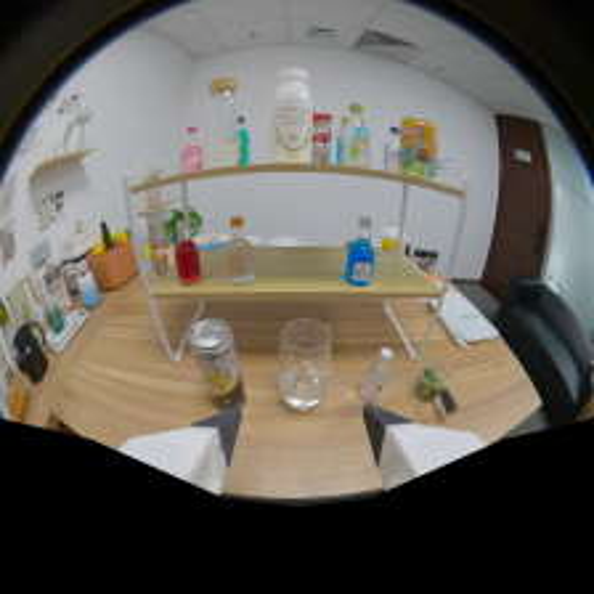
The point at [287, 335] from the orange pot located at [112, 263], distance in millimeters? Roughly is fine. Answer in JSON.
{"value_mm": 700}
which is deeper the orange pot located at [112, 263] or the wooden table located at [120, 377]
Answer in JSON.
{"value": "orange pot"}
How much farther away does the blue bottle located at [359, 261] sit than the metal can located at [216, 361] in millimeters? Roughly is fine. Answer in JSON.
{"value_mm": 58}
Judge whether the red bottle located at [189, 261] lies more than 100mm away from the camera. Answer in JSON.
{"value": true}
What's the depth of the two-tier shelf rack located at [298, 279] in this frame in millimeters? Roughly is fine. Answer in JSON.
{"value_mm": 352}
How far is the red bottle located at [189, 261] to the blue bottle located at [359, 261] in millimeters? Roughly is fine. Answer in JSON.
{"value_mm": 247}
